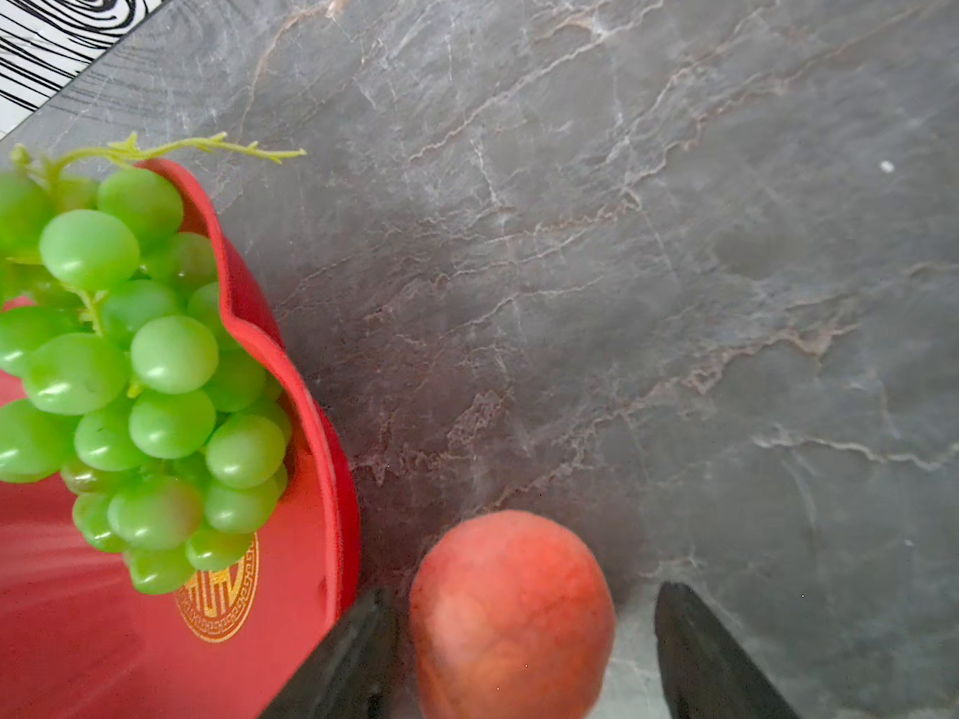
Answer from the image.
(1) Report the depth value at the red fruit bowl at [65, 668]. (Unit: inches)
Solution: roughly 7.8 inches
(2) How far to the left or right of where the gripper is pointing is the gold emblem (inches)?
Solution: 4.8 inches left
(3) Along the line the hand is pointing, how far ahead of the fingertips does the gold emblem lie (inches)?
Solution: roughly 2.3 inches
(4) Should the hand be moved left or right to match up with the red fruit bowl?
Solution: left
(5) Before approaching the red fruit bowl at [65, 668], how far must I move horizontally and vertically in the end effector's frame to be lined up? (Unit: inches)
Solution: 7.7 inches left / 4.6 inches down
